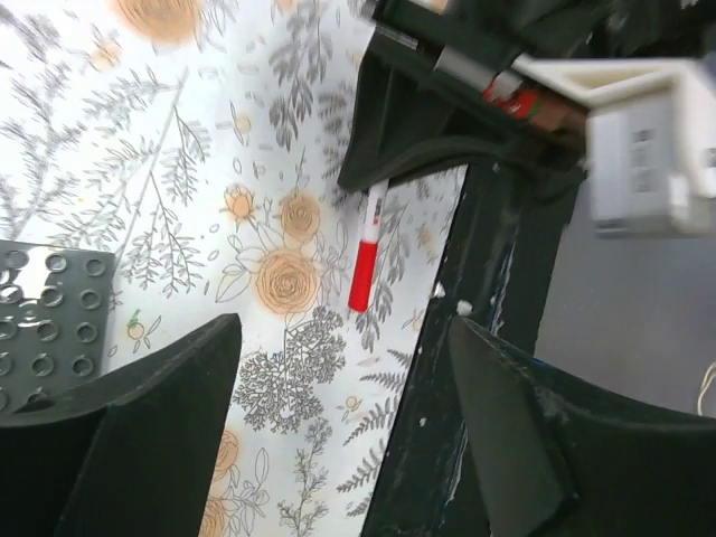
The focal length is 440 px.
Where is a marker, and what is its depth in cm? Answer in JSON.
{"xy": [359, 299], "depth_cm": 25.6}
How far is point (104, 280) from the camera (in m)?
0.216
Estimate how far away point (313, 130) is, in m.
0.283
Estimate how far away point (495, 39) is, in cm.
15.4
